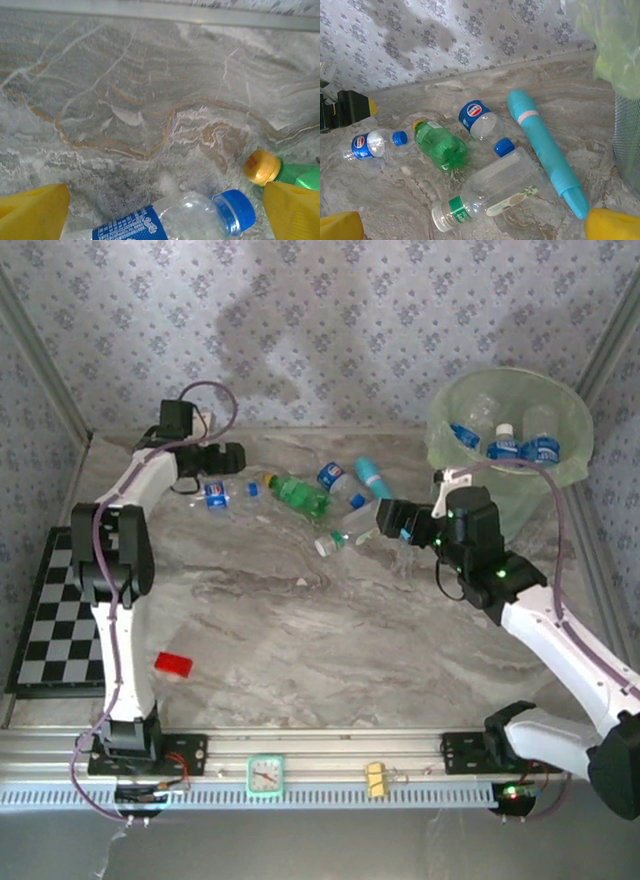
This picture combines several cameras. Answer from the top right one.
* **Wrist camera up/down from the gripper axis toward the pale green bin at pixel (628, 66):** up
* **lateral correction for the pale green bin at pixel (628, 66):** right
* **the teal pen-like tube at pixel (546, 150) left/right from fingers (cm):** 10.8 right
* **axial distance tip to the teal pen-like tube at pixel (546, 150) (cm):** 21.8
